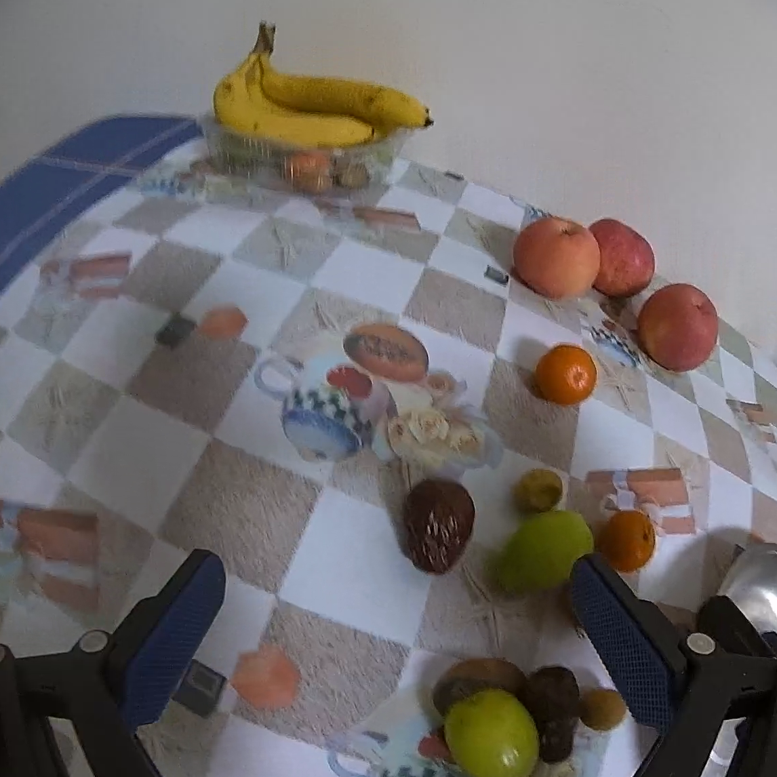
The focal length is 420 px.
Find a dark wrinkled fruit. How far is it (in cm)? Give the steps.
Position in the image: (438, 515)
Edge pixels: (430, 573), (443, 480)
Span in the image = √((443 - 430)² + (573 - 480)²) = 94 px
Physical span ≈ 4.4 cm
Distance = focal length · physical span / span in the image = 420 · 4.4 / 94 = 19.7 cm
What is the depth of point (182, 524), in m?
0.183
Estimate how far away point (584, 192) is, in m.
0.367
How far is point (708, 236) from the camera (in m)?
0.336
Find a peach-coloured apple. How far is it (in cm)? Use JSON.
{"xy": [679, 319], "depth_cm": 28.0}
